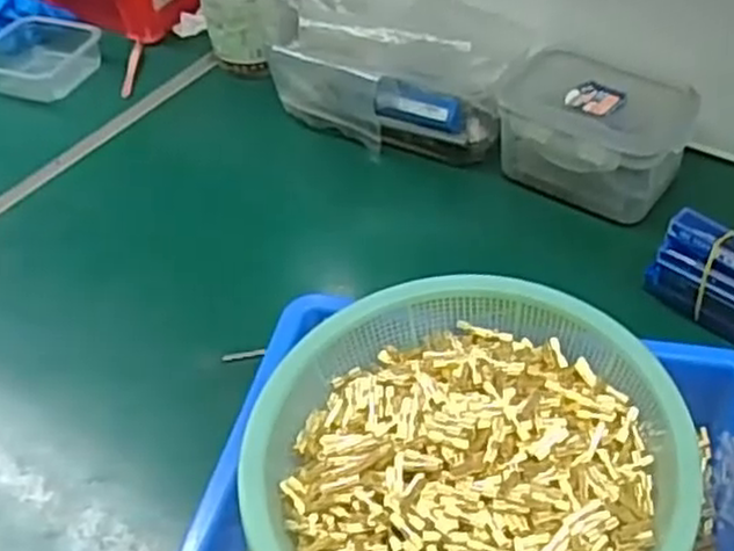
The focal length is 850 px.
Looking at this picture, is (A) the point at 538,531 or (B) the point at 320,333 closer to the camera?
(A) the point at 538,531

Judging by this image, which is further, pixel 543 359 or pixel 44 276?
pixel 44 276

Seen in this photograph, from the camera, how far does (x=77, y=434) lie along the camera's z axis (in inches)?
19.26

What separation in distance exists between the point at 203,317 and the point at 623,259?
281 mm

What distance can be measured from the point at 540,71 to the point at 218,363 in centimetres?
29.7

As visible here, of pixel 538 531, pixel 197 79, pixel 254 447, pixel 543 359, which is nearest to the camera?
pixel 538 531

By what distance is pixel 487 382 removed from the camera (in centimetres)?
37.7

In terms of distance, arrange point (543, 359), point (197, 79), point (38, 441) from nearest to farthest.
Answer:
point (543, 359) → point (38, 441) → point (197, 79)

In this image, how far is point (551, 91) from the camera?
1.901 feet

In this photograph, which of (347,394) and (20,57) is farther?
(20,57)

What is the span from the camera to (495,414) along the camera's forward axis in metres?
0.36

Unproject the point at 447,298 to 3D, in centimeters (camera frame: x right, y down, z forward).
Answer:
(4.1, 1.2, 42.2)

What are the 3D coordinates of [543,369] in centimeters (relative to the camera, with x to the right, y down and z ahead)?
(8.5, 4.5, 39.7)

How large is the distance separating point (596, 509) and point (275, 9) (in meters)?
0.47

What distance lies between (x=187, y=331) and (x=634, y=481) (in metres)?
0.29

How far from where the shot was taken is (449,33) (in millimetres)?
610

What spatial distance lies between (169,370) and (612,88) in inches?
13.53

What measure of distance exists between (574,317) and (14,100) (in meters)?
0.53

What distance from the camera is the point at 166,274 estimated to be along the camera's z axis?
56.8 cm

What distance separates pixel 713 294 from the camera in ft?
1.56

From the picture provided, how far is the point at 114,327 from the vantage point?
21.28 inches

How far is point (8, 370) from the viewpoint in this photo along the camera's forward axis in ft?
1.72

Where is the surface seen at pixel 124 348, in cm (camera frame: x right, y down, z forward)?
(-14.2, 4.4, 52.9)
